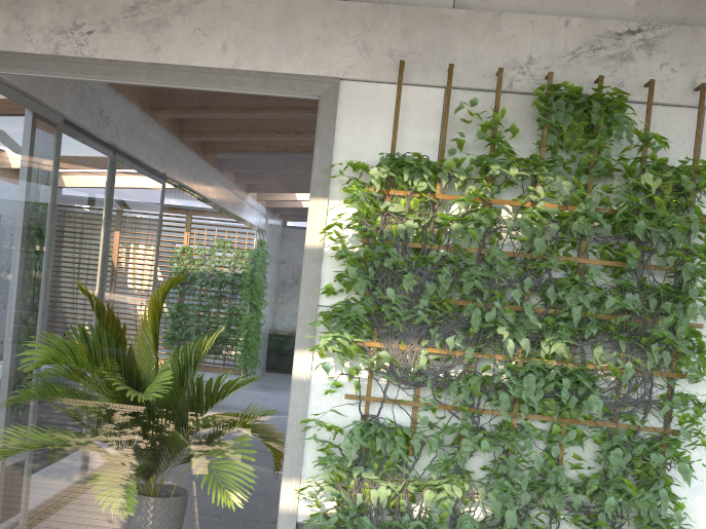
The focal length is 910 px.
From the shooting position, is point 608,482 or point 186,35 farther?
point 186,35

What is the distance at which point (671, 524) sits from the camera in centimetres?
376

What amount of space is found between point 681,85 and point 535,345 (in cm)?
122

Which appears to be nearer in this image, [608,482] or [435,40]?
[608,482]

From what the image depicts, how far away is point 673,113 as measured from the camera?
3.90 metres

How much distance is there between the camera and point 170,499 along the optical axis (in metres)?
3.91

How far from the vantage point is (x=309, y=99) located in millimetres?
3953

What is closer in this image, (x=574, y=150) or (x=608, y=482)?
(x=608, y=482)

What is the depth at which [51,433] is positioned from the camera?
3.93 meters

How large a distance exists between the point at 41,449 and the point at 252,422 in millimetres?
951

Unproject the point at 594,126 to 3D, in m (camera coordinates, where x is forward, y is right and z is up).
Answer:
(3.76, 0.97, 0.55)

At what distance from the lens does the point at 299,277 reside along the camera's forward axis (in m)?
3.93

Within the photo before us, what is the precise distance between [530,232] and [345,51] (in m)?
1.09

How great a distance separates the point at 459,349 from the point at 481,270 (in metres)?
0.37

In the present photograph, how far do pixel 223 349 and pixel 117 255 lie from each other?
0.62m

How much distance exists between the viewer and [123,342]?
3.94m

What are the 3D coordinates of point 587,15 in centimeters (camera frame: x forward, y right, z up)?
(392, 97, 103)

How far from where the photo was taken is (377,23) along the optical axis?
3901mm

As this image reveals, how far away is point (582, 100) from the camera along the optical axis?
3.67m

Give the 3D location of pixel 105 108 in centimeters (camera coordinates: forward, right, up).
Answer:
(397, -109, 68)

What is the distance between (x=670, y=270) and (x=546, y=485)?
989mm
